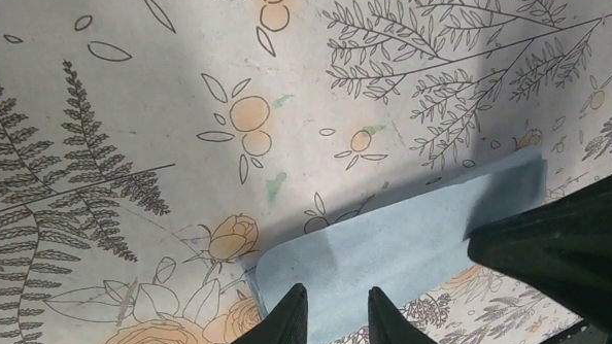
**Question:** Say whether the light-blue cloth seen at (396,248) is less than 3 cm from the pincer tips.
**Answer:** No.

